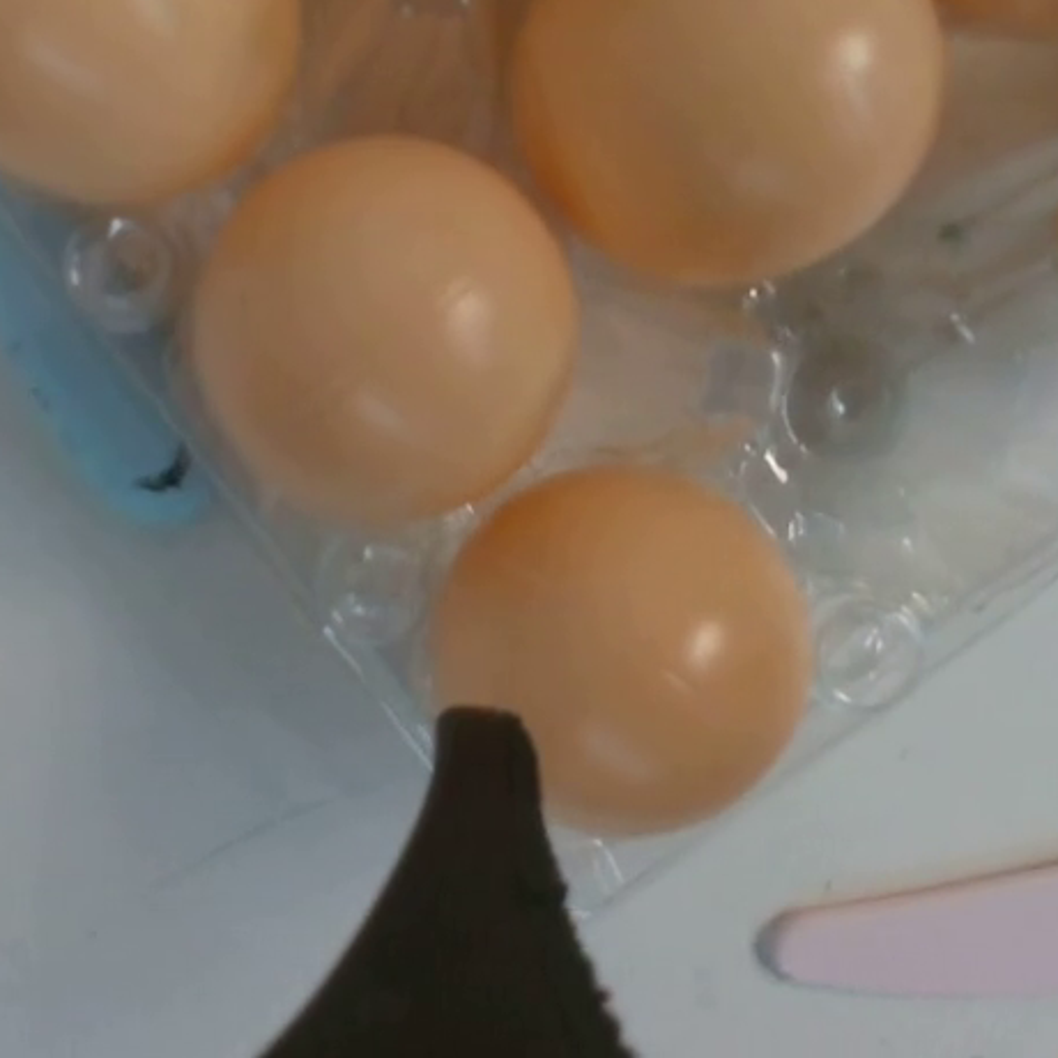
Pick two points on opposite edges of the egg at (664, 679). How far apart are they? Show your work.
Real size ≈ 4.2 cm
Opposite edges: (496, 508), (760, 777)
Apparent size = √((760 − 496)² + (777 − 508)²) = 377 px
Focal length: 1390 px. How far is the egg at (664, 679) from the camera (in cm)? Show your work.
Depth = focal length × real size ÷ apparent size = 1390 × 4.2 ÷ 377 = 15.5 cm
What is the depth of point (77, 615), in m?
0.216
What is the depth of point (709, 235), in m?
0.151
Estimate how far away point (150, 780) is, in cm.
21.9
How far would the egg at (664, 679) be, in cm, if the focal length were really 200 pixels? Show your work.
Depth = focal length × real size ÷ apparent size = 200 × 4.2 ÷ 377 = 2.2 cm
